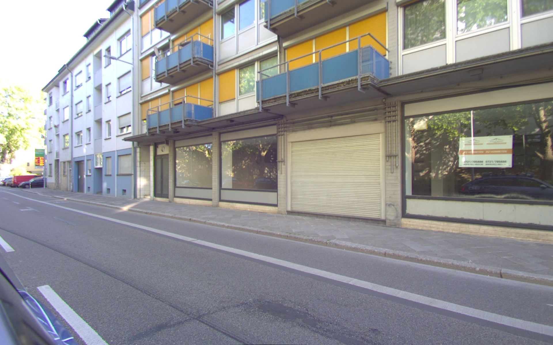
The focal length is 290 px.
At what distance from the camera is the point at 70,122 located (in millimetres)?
29563

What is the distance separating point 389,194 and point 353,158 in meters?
1.50

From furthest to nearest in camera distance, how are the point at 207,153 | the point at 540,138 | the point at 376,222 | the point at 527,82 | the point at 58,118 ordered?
1. the point at 58,118
2. the point at 207,153
3. the point at 540,138
4. the point at 376,222
5. the point at 527,82

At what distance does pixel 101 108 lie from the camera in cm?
2350

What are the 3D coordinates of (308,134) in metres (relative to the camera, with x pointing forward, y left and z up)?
(9.88, -1.24, 1.25)

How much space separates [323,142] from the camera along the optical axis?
9.52 m

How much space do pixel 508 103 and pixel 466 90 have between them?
0.91m

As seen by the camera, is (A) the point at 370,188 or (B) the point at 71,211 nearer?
(A) the point at 370,188

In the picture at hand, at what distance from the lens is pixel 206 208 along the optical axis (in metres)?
13.0

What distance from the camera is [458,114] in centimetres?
740

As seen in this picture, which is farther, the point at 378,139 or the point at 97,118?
the point at 97,118

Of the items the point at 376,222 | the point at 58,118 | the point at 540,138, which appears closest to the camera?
the point at 376,222

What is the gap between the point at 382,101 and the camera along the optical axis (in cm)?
808

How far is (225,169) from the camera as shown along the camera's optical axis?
13.3 metres

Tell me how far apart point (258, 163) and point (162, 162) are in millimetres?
6719

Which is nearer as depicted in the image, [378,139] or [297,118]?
[378,139]

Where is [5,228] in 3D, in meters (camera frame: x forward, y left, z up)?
(8.85, 8.21, -1.70)

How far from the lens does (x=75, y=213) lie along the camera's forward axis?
507 inches

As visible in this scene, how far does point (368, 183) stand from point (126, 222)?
8335 millimetres

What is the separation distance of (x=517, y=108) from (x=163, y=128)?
42.2 feet

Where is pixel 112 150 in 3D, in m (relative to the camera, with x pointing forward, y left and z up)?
(21.59, 12.01, 1.52)

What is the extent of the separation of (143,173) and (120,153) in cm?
343

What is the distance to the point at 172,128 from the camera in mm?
13168
